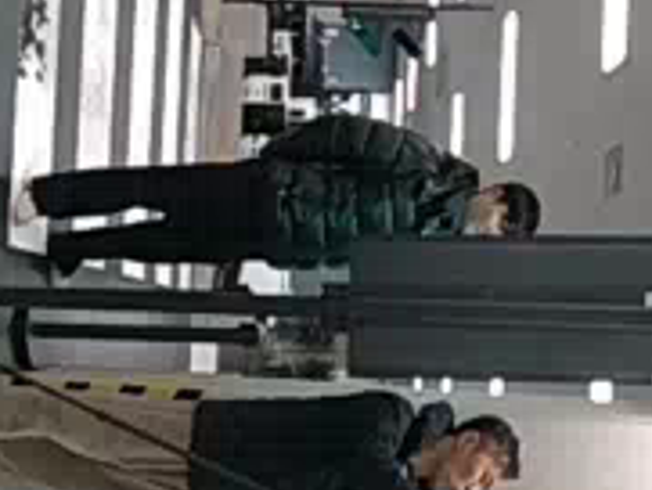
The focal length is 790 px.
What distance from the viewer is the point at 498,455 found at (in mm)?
2173

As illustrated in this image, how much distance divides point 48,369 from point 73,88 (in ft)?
4.202

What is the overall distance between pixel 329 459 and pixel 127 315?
8.134ft

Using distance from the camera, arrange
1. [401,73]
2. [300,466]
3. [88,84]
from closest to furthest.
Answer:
[300,466], [88,84], [401,73]

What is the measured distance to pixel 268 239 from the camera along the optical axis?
2.763m

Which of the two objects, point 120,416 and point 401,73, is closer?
point 120,416

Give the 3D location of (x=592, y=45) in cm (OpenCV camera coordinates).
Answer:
(166.0, -125.9, 536.8)

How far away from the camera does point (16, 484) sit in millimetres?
2428

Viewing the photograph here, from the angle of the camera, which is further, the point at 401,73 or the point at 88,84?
the point at 401,73

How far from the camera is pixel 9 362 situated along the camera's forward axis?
2730 mm

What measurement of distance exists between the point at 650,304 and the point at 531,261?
0.271 m

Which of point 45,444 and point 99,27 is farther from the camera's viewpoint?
point 99,27

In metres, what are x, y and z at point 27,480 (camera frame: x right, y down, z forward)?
(-0.896, 0.707, 2.200)

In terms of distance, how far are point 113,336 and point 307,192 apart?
97.6cm

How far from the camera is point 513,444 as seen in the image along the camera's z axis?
86.89 inches

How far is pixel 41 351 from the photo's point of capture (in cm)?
309.9

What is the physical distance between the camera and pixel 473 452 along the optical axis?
2168 mm

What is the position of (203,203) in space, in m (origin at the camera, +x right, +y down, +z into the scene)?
(-0.450, -0.148, 2.815)

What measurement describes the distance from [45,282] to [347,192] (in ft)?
4.334

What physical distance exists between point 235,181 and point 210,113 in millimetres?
4892

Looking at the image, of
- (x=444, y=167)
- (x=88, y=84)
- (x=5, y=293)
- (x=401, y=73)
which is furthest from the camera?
(x=401, y=73)

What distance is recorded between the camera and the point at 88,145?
3.673m

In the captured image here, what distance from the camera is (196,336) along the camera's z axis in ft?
9.718
